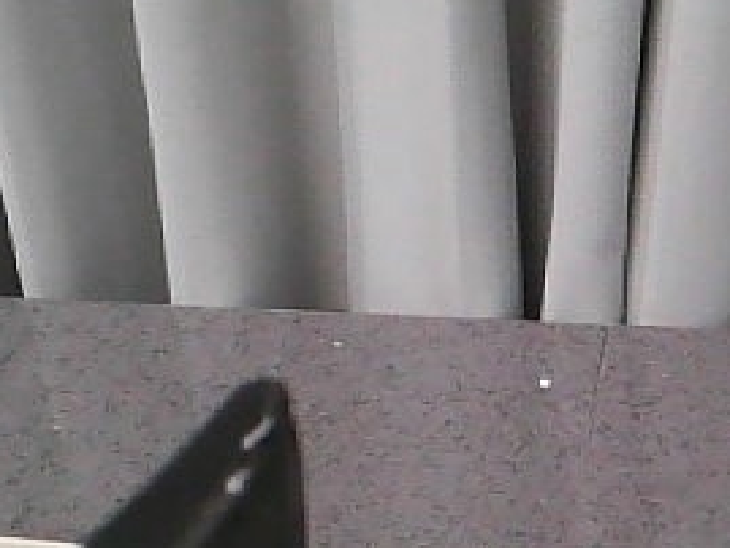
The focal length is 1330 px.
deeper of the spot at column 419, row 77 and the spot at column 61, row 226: The spot at column 61, row 226.
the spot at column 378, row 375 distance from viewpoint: 0.652 metres.
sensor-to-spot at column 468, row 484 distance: 0.580 metres.
